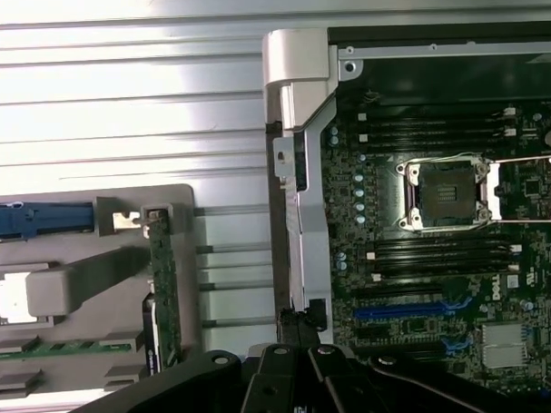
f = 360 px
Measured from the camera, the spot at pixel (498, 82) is 11.5 inches away.
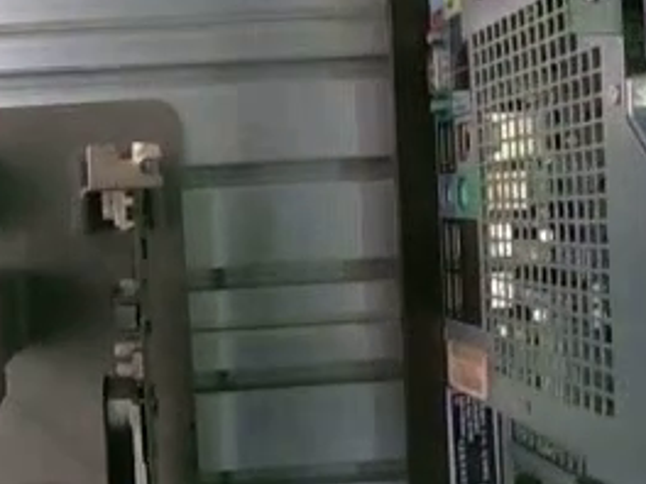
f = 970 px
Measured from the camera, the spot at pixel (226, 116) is 14.8 inches away.
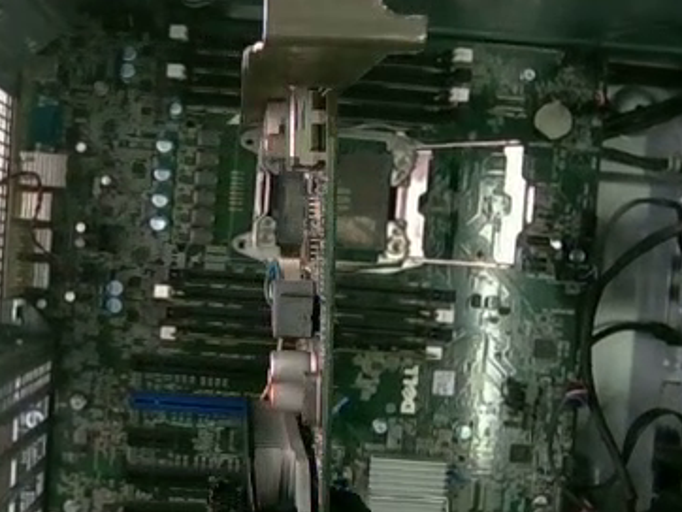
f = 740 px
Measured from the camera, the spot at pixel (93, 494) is 15.3 inches away.
